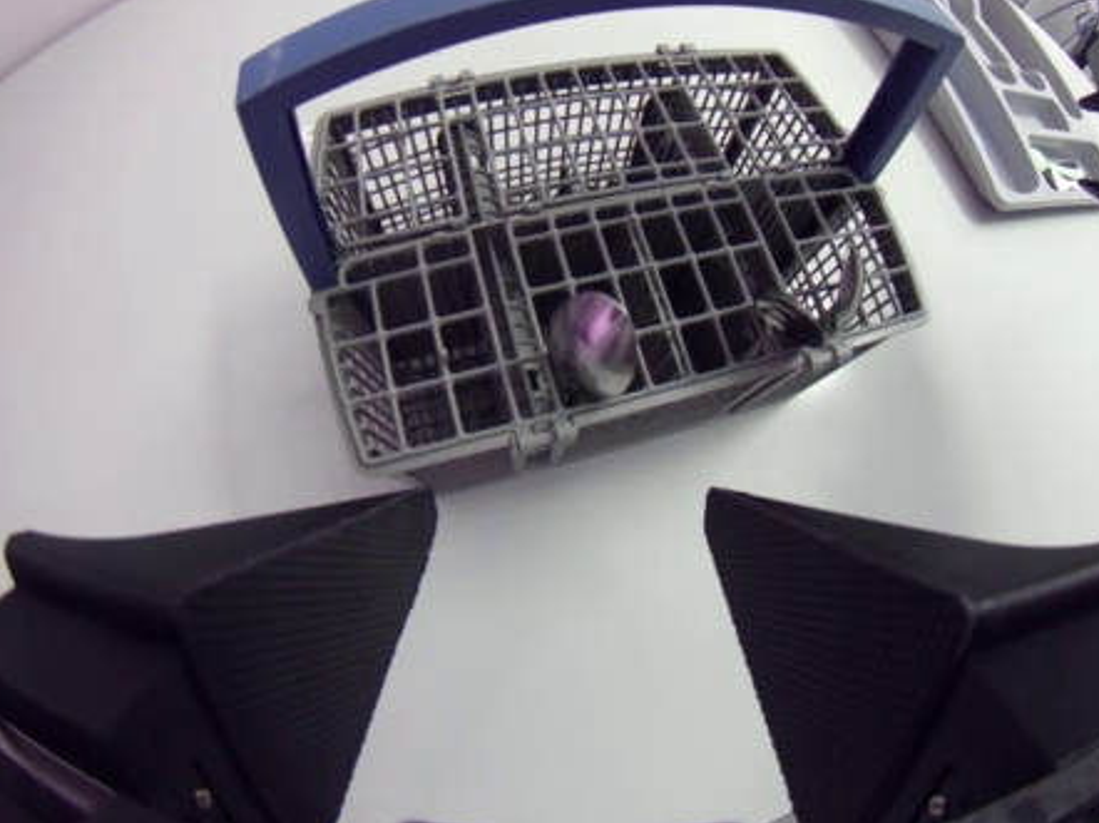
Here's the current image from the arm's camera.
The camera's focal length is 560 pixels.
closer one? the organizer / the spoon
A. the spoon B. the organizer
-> A. the spoon
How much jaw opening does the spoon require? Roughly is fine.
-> 24 millimetres
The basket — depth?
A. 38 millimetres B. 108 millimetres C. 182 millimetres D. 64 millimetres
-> C. 182 millimetres
